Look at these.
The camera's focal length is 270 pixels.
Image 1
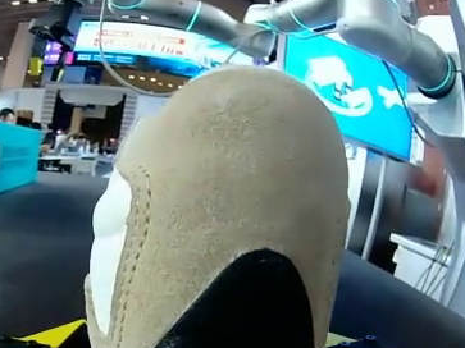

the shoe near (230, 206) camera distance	2 inches
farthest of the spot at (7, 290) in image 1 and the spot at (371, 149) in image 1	the spot at (371, 149) in image 1
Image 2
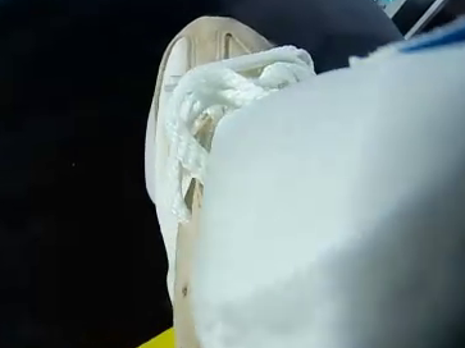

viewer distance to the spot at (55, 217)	6 inches
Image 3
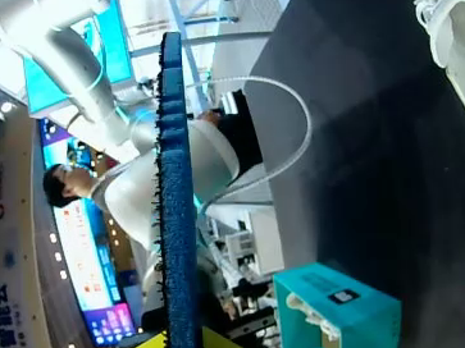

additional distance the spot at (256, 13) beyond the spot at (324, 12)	73 inches
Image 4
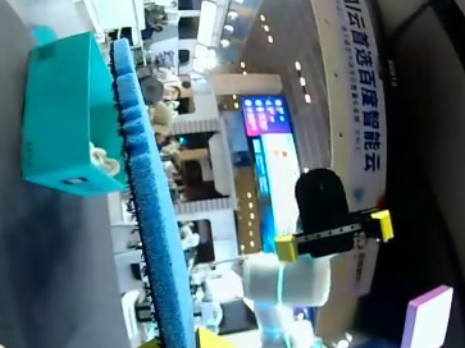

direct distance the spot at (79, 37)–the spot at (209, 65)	291 inches
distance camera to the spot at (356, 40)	228 inches
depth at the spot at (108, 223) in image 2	6 inches
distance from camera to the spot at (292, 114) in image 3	28 inches
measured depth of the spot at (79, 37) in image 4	17 inches
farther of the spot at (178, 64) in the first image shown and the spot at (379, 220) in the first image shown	the spot at (178, 64) in the first image shown
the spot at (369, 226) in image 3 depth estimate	19 inches
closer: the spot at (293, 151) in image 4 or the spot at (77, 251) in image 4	the spot at (77, 251) in image 4
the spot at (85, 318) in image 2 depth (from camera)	5 inches
